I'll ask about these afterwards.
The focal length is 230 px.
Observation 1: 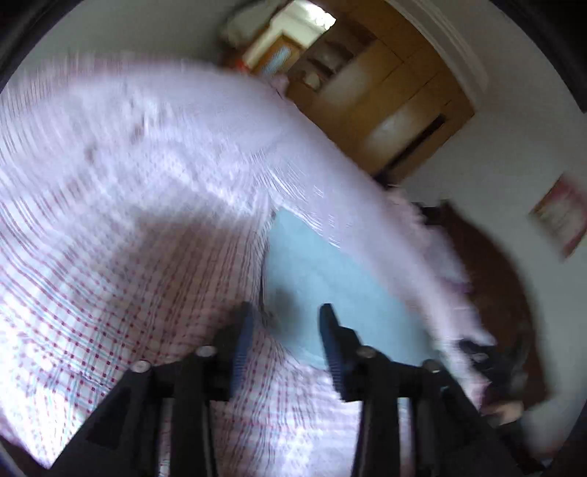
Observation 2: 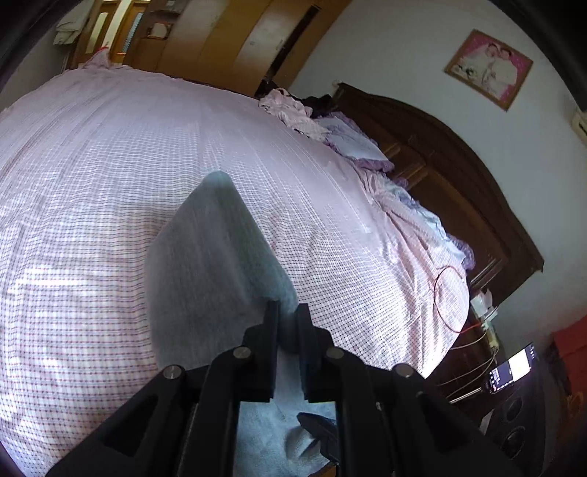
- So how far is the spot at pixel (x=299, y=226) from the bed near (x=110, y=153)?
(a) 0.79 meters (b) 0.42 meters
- (b) 0.42 meters
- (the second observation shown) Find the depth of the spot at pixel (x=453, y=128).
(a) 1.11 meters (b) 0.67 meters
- (a) 1.11 meters
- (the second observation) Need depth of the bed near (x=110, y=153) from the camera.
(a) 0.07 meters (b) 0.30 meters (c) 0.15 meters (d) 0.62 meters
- (b) 0.30 meters
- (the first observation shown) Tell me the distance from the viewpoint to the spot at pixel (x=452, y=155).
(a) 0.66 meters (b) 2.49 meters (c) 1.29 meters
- (b) 2.49 meters
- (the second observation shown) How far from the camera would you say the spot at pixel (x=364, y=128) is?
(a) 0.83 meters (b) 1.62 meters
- (b) 1.62 meters
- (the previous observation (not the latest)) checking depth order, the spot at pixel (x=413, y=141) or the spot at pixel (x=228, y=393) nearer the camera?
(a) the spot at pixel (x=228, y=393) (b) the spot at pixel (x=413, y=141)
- (a) the spot at pixel (x=228, y=393)
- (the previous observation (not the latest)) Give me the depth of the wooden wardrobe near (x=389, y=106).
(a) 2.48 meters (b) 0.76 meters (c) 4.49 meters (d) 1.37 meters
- (a) 2.48 meters
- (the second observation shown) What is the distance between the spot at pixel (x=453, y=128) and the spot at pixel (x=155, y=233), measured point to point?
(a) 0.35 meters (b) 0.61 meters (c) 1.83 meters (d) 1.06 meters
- (c) 1.83 meters
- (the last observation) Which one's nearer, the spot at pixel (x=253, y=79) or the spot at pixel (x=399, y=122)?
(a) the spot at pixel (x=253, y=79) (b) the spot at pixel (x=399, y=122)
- (b) the spot at pixel (x=399, y=122)
